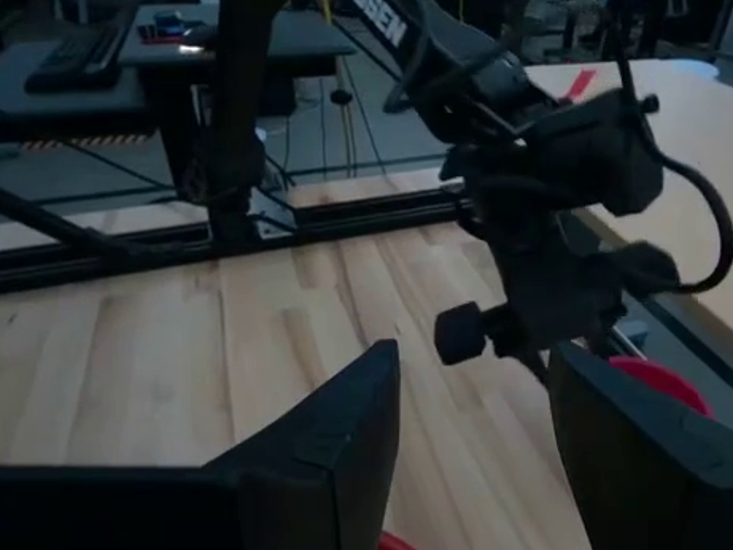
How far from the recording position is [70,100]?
1.042m

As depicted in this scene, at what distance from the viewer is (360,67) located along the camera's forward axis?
423.4cm

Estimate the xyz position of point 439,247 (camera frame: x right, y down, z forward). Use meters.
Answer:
(0.104, -0.039, 0.715)

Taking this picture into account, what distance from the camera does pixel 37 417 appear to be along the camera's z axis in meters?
0.515

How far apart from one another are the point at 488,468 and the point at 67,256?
1.921 ft

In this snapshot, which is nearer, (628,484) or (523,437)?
(628,484)

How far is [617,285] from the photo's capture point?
34.7 centimetres

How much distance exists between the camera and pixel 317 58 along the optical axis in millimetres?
1076

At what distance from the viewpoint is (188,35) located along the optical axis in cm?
108.1

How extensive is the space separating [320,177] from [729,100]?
1.863m

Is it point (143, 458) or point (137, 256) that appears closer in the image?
point (143, 458)

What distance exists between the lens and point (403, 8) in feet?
1.168

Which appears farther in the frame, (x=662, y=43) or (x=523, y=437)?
(x=662, y=43)

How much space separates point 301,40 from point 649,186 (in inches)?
38.66

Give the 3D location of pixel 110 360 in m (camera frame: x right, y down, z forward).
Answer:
(-0.267, 0.090, 0.571)

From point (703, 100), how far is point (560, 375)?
52.65 inches

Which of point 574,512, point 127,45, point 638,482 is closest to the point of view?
point 638,482

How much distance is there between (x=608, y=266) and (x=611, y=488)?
30.8 cm

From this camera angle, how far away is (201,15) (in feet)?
4.100

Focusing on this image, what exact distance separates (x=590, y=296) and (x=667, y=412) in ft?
0.988

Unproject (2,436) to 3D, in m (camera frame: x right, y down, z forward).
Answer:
(-0.328, 0.146, 0.500)

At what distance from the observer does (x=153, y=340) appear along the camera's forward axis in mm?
590

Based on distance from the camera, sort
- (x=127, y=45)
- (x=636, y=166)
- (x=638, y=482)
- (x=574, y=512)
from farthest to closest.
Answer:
(x=127, y=45), (x=574, y=512), (x=636, y=166), (x=638, y=482)
